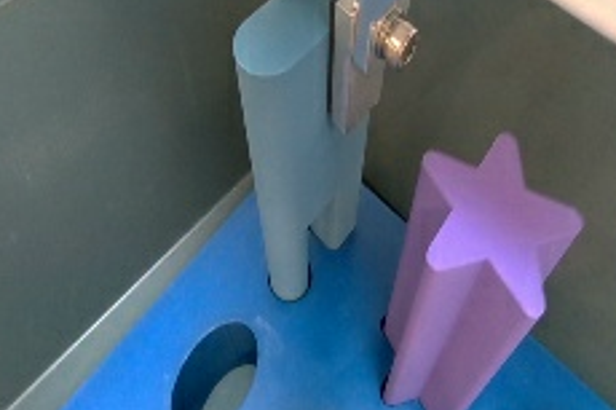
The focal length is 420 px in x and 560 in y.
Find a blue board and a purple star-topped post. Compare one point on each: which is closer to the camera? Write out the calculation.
Blue board: pixel (325, 352), depth ≈ 19.8 cm
Purple star-topped post: pixel (480, 247), depth ≈ 10.9 cm
Depths: 10.9 < 19.8
Closer to the camera: purple star-topped post
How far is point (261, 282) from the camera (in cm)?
21.6
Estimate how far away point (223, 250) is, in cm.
22.5
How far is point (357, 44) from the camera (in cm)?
12.1
